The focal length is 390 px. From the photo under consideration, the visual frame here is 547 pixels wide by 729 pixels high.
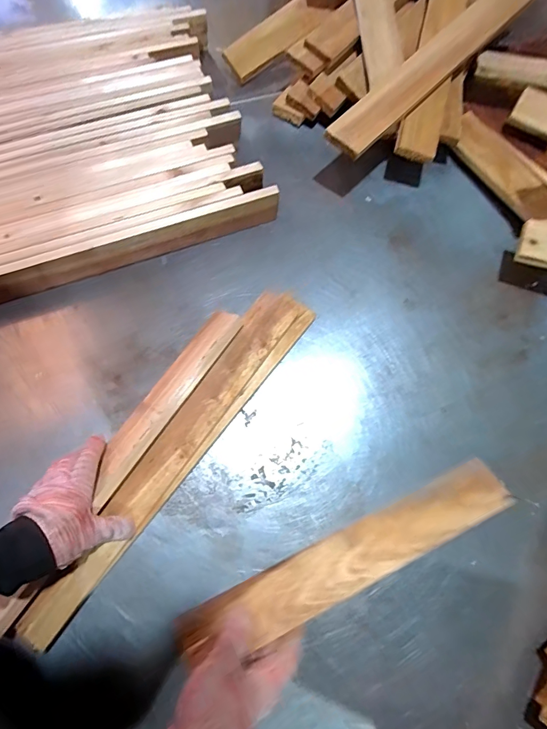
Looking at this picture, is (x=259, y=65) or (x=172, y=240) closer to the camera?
(x=172, y=240)

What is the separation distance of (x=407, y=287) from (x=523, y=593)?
0.428 meters

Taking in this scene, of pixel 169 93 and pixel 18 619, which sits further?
pixel 169 93

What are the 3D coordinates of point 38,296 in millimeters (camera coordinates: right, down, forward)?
(-347, -99, 560)

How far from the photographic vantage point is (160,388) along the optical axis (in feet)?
1.656

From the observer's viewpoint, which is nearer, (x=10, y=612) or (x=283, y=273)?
(x=10, y=612)

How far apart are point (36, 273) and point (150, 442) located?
28.8 centimetres

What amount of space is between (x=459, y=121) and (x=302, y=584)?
0.715 metres

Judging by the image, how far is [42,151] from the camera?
568 mm

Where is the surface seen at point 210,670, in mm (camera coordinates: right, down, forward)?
(-55, 265, 328)

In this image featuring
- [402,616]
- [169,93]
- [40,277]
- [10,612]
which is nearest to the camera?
[10,612]

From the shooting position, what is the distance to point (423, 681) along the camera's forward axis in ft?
1.439

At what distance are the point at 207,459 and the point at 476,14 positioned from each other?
0.824 m

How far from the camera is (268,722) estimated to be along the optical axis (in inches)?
16.29

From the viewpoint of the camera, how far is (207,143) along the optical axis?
0.602 metres

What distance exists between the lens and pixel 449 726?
42.8 centimetres

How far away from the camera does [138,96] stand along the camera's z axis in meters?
0.616

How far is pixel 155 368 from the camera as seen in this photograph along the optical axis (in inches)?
21.01

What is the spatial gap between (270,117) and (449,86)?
290mm

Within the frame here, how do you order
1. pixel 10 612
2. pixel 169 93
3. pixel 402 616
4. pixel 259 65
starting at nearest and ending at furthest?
pixel 10 612 < pixel 402 616 < pixel 169 93 < pixel 259 65

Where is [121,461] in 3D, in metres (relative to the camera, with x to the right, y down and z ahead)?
(-0.176, 0.113, 0.440)

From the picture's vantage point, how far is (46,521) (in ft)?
1.202

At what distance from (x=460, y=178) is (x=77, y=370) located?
2.205 feet
